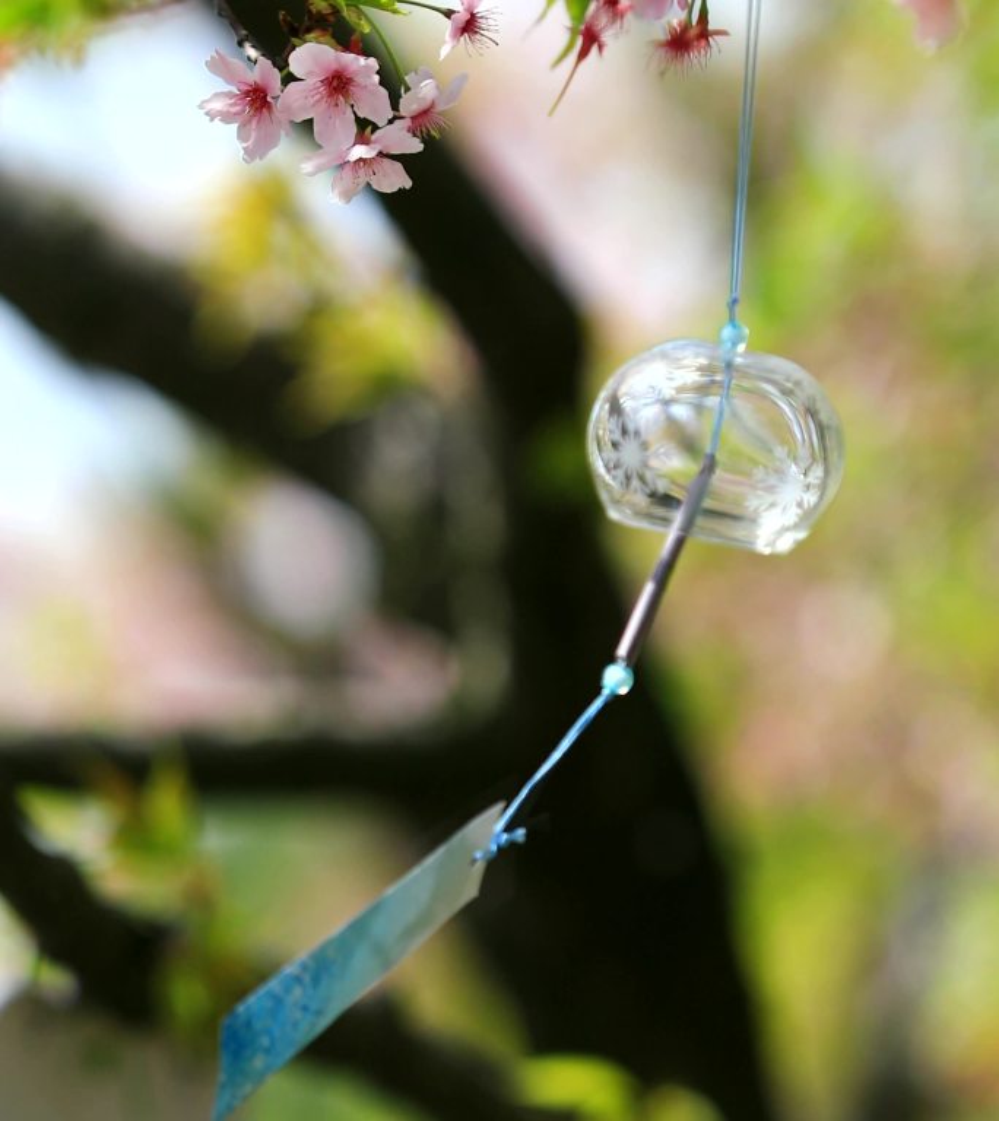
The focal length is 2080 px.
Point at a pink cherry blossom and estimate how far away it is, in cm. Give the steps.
Position in the image: (367, 162)
Edge pixels: (307, 174), (422, 145)
Span in the image = √((422 - 307)² + (174 - 145)²) = 119 px
Physical span ≈ 3.2 cm
Distance from the camera = focal length × physical span / span in the image = 2080 × 3.2 / 119 = 55.9 cm
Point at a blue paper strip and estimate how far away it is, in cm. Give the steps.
Position in the image: (346, 964)
Edge pixels: (212, 1115), (501, 809)
Span in the image = √((501 - 212)² + (1115 - 809)²) = 421 px
Physical span ≈ 12.3 cm
Distance from the camera = focal length × physical span / span in the image = 2080 × 12.3 / 421 = 60.8 cm
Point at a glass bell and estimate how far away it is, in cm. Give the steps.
Position in the image: (749, 450)
Edge pixels: (592, 418), (840, 473)
Span in the image = √((840 - 592)² + (473 - 418)²) = 254 px
Physical span ≈ 7.9 cm
Distance from the camera = focal length × physical span / span in the image = 2080 × 7.9 / 254 = 64.7 cm
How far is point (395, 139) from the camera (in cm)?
55.8
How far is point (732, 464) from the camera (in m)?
0.648
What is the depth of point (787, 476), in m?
0.644
